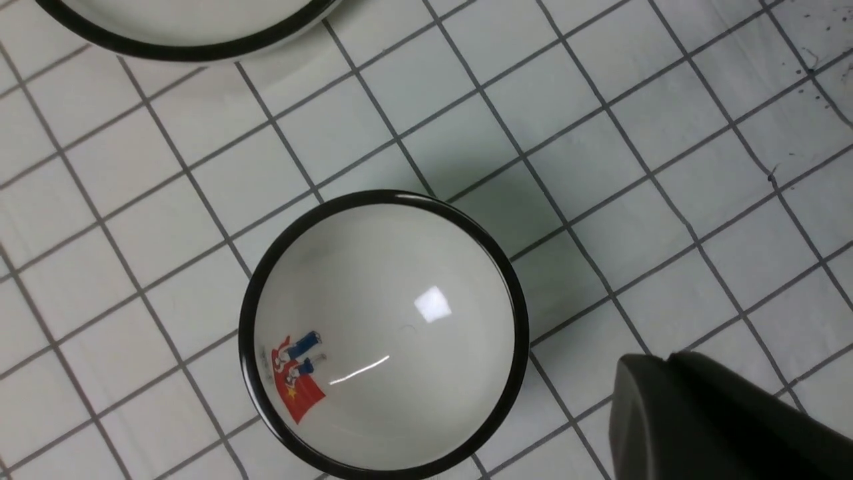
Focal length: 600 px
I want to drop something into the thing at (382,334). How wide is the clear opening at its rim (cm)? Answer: about 10 centimetres
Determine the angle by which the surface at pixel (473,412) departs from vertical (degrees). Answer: about 14 deg
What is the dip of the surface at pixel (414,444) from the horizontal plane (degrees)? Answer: about 71 deg
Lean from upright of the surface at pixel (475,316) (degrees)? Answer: about 35 deg
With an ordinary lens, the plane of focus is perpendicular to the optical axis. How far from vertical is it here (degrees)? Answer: about 85 deg
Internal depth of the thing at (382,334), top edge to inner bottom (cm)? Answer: about 4 centimetres
